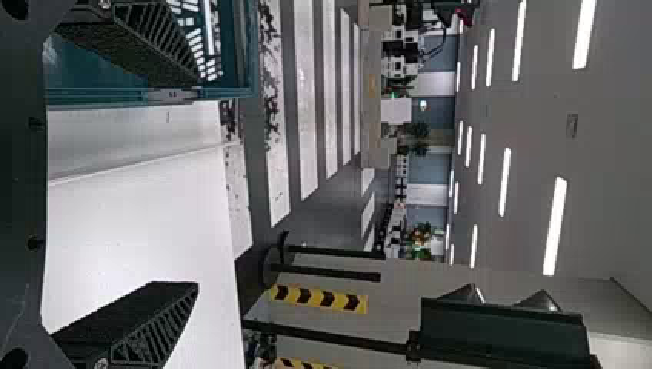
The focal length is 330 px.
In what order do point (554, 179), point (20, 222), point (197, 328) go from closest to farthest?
point (20, 222), point (197, 328), point (554, 179)

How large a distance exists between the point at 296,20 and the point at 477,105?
7.64 m

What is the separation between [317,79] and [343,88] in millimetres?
1304

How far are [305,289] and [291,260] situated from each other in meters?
0.55

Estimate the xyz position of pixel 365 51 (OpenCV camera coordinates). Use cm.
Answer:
(76.3, -257.4, 650.7)

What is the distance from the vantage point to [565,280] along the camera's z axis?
267.9cm

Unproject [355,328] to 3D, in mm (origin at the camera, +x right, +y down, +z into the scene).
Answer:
(225, 1098, 2508)

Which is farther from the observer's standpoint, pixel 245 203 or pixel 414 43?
pixel 414 43

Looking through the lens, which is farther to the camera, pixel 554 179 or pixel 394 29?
pixel 394 29

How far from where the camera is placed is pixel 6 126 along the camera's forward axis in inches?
4.51

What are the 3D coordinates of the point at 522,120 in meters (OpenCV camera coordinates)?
(3.105, -0.989, 5.254)

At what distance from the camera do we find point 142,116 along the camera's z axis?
468mm

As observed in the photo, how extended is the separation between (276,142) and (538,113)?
381.8cm

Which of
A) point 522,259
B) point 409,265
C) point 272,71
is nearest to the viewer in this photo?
point 272,71

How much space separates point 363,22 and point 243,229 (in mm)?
5040

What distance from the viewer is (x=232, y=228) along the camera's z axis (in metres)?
2.15

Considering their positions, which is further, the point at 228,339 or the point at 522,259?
the point at 522,259

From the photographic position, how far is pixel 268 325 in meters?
1.80

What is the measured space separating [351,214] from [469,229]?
490.9cm

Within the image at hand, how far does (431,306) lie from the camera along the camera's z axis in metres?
1.67

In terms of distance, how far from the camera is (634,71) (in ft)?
8.38

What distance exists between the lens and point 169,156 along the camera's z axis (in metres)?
0.50

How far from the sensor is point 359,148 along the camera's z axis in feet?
20.97
